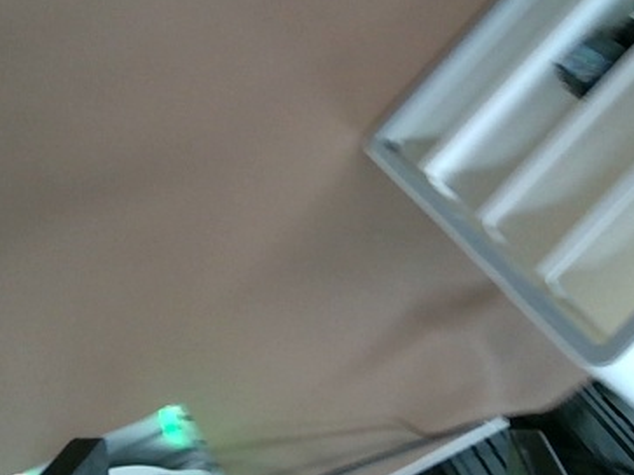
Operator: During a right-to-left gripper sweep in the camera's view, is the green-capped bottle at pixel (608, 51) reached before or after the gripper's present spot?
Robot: Before.
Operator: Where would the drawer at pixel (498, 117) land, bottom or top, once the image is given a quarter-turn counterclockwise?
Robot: Top.
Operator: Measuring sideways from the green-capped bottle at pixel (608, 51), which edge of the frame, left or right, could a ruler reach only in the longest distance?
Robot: Left.
